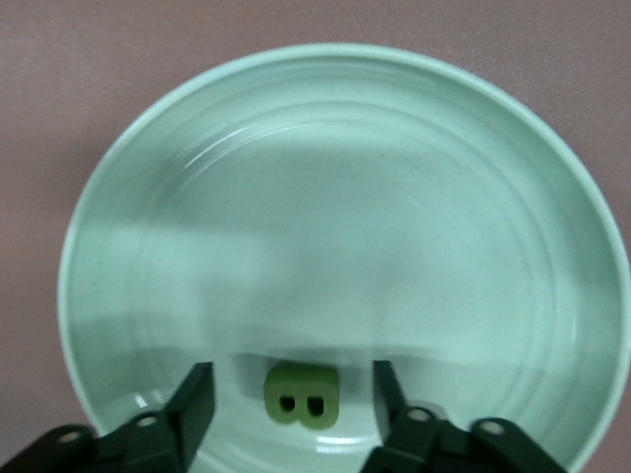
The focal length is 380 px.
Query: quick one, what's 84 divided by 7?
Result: It's 12
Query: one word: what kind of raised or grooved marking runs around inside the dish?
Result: Rings
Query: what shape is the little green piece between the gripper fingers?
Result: Like a letter B on its side
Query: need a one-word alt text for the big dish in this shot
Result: Plate
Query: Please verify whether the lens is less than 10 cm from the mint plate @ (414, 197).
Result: nope
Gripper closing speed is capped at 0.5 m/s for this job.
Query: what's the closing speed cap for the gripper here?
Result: The gripper closing speed is capped at 0.5 m/s.
